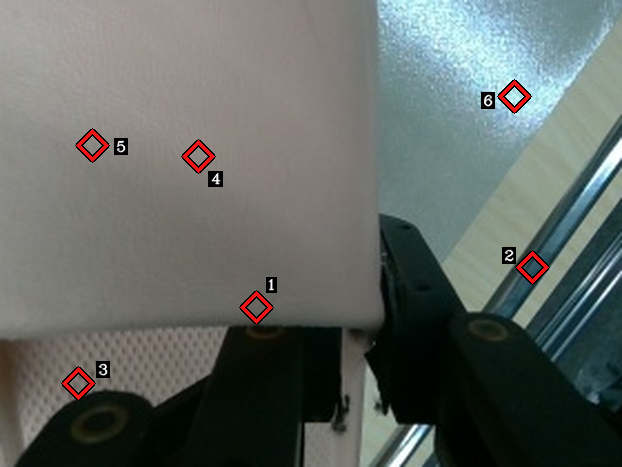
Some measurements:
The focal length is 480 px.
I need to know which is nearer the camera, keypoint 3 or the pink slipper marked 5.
the pink slipper marked 5
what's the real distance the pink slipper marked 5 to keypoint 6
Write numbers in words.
fourteen centimetres
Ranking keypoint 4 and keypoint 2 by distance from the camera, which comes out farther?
keypoint 2
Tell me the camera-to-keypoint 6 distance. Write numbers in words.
sixteen centimetres
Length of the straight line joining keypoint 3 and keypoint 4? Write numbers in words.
eleven centimetres
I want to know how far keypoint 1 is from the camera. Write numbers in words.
seven centimetres
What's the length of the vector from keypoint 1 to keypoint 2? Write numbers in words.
fifteen centimetres
